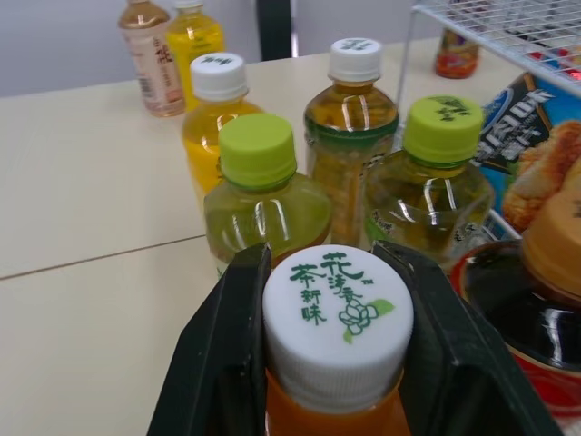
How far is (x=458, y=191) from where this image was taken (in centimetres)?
15.8

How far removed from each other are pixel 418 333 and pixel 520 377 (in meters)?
0.017

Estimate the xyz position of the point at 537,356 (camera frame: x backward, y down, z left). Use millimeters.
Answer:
(-109, 42, -76)

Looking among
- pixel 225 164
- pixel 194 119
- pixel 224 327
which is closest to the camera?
pixel 224 327

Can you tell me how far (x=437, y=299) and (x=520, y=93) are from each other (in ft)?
0.879

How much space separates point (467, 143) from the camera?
0.477ft

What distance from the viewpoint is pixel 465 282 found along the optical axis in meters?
0.129

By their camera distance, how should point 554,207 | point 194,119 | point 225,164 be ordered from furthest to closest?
point 194,119
point 225,164
point 554,207

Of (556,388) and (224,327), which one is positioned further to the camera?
(556,388)

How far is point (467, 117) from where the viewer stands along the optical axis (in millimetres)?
145

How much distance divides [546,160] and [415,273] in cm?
22.3

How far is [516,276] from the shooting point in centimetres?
11.6

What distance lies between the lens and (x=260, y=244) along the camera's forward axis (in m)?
0.092

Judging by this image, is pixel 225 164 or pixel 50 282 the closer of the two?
pixel 225 164

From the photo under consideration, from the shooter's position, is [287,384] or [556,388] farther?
[556,388]

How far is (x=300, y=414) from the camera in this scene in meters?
0.071

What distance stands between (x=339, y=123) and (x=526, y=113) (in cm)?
14.4

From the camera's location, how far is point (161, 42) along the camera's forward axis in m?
0.426

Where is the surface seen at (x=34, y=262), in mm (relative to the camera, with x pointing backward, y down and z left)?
(-307, 38, 223)

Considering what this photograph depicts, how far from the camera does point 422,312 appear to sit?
0.217 feet

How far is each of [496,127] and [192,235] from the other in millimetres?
264

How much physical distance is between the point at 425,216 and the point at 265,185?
0.239 feet

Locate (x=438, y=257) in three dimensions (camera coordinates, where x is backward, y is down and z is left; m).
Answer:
(-0.169, 0.018, -0.069)
